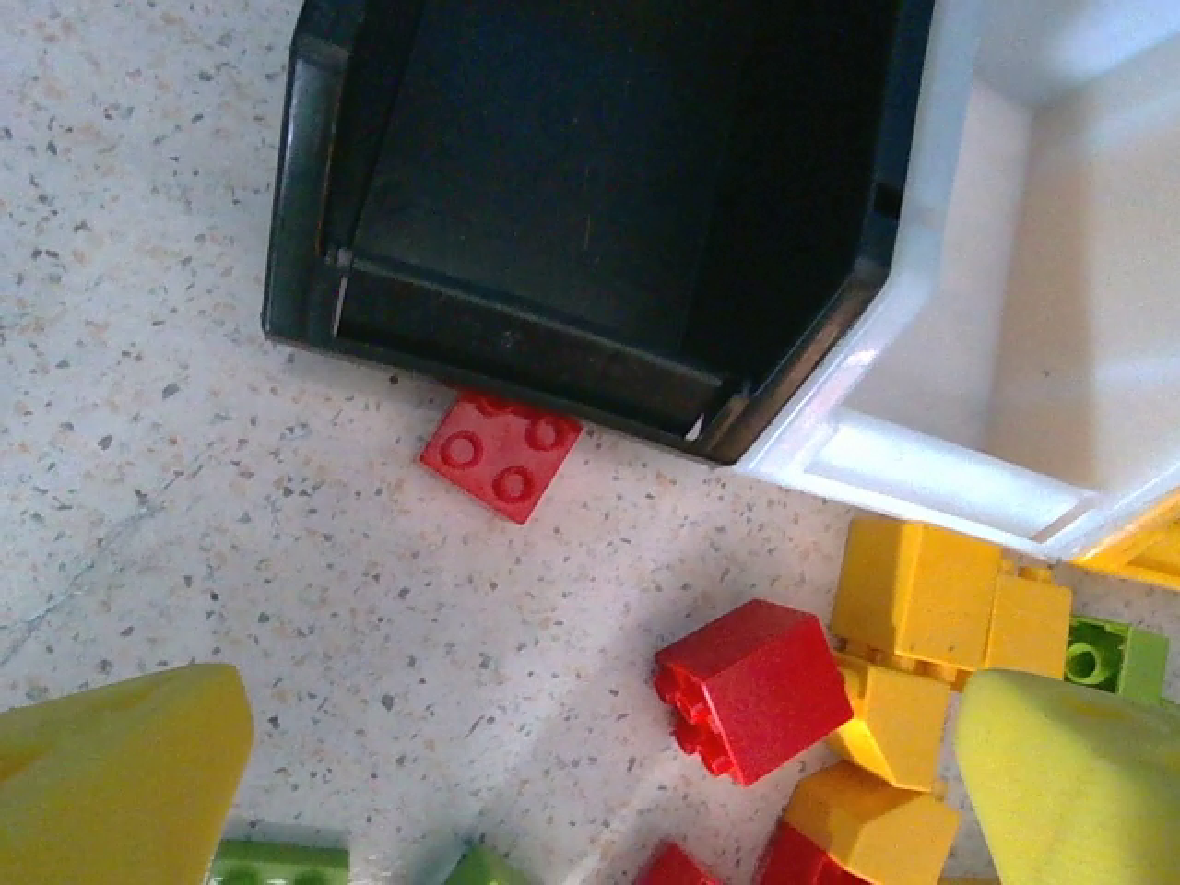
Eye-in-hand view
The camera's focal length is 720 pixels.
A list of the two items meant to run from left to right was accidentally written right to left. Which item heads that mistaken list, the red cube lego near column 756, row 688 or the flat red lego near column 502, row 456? The red cube lego.
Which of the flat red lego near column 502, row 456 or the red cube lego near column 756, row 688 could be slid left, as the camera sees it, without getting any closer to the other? The flat red lego.
